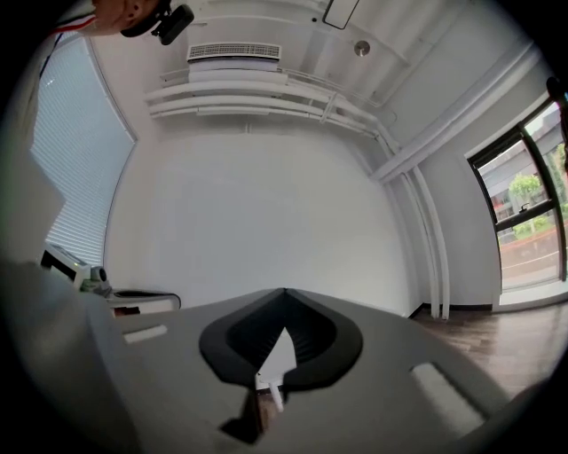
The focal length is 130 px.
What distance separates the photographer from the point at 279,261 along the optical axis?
3.325 feet

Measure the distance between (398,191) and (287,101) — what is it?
184.6 cm

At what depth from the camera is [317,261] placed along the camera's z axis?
42.66 inches

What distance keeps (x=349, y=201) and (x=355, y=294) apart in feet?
3.09

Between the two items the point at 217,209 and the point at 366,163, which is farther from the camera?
the point at 366,163

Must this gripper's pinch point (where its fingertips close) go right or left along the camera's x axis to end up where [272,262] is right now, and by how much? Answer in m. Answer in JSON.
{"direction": "left", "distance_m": 0.095}

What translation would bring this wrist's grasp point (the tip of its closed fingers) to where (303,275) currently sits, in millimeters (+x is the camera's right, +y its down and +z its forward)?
(140, 351, 916)

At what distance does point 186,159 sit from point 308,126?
62.49 inches

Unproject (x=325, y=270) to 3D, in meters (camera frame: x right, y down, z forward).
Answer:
(0.329, 0.384, 1.077)

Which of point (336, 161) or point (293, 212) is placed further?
point (336, 161)

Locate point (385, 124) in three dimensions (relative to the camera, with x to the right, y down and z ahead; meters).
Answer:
(1.441, -1.457, 1.405)

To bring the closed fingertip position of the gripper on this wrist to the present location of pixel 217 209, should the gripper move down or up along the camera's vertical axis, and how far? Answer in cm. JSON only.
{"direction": "up", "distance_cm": 17.5}

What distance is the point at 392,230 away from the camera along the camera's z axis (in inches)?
56.26

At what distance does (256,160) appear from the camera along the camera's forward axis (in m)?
1.24

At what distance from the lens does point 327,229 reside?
3.918 feet

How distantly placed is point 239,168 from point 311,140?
39.36 inches

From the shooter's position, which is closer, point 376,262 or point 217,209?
point 217,209

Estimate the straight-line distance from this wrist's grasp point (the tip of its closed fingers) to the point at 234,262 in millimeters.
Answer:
932

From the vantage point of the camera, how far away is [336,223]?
1.24 m

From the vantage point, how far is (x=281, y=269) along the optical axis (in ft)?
3.28

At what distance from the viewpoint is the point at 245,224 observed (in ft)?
3.39

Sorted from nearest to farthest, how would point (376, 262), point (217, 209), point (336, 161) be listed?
point (217, 209), point (376, 262), point (336, 161)

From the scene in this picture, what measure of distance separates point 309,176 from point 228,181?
795 mm

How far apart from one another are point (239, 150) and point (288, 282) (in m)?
1.34

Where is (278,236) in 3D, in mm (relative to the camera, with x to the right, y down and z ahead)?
(-65, 94, 1069)

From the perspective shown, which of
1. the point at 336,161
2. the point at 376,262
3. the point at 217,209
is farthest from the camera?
the point at 336,161

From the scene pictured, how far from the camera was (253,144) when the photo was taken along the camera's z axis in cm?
129.6
